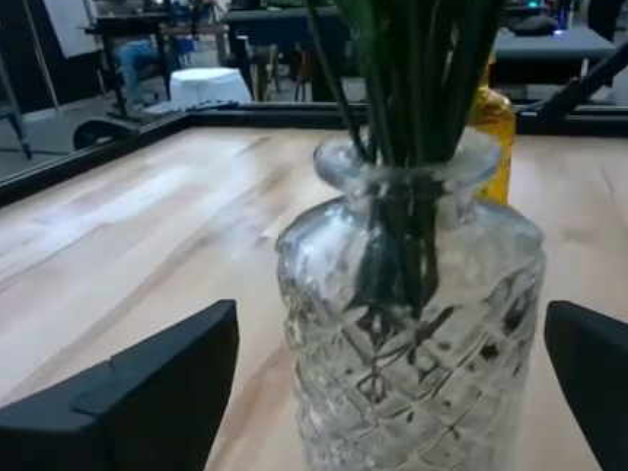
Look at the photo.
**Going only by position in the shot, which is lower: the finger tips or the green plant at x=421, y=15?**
The finger tips.

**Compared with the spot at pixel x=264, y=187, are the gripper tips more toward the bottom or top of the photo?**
Bottom.

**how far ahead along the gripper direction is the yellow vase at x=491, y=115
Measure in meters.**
0.203 meters.

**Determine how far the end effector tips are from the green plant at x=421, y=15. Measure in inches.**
2.6 inches.

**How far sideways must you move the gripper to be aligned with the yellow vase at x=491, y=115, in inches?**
Right by 3.0 inches.

